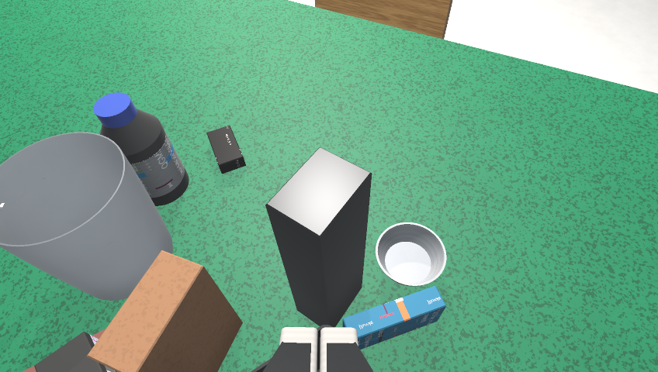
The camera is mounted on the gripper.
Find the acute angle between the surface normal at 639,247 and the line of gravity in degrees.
0
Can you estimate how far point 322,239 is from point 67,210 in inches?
10.8
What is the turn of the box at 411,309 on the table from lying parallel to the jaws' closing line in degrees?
19
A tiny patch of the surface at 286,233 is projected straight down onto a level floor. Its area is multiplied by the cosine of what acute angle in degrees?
90
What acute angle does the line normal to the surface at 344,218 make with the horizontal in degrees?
0
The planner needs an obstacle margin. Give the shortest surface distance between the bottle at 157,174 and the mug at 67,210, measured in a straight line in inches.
0.4
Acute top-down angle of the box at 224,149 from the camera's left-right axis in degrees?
66
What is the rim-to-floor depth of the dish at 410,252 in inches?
0.7
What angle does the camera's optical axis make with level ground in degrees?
54
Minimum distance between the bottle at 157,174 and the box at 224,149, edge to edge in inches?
1.3
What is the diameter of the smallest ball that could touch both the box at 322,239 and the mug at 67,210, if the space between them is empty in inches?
4.8
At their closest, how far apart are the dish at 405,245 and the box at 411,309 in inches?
0.3
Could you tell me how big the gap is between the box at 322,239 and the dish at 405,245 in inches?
0.7
